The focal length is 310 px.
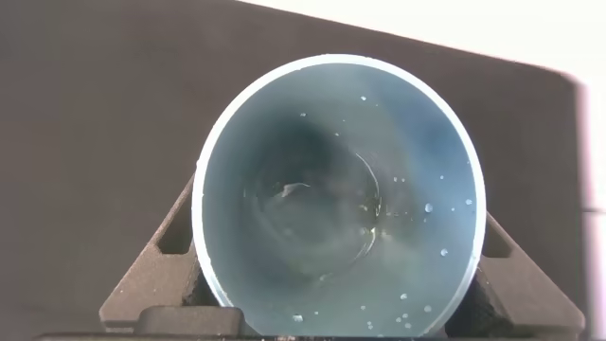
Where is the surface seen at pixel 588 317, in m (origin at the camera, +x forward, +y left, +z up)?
(0.333, -0.314, -0.157)

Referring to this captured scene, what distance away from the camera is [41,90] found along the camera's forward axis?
339 millimetres

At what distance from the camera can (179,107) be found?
34.9 centimetres

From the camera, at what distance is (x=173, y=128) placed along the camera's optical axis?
0.343 metres

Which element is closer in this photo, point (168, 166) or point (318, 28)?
point (168, 166)

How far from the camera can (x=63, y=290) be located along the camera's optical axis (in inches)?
11.60

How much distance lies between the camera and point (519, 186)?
0.366m

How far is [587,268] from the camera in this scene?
1.144 feet

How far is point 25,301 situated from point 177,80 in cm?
26.7

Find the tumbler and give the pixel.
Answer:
(341,199)

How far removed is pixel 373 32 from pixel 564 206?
317 mm

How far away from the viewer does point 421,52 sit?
0.400 m

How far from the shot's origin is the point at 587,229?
0.361 metres

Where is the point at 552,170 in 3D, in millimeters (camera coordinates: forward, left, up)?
(376, -311, 4)

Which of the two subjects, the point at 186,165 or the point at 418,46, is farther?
the point at 418,46

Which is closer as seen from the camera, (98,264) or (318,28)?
(98,264)

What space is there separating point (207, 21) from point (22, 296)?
351 millimetres

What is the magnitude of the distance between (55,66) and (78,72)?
0.026m
